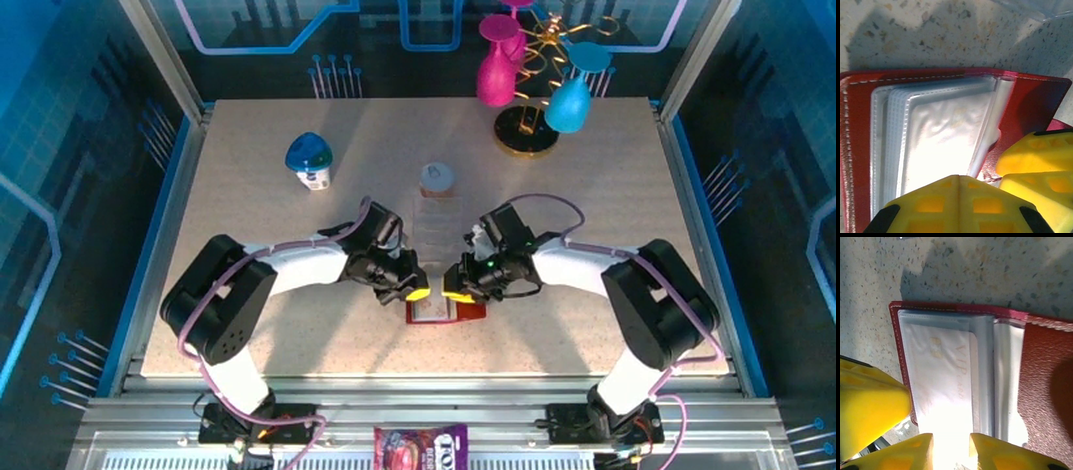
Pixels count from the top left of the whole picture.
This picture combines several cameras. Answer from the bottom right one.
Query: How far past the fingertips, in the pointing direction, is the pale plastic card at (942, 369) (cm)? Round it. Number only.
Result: 3
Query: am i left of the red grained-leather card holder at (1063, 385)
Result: yes
